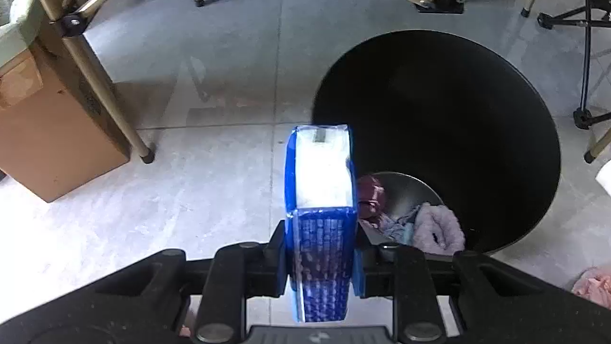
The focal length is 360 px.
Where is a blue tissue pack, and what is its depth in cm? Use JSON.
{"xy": [318, 179], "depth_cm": 11.6}
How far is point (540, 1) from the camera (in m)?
0.820
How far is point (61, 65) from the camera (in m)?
0.380
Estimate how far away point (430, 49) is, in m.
0.341
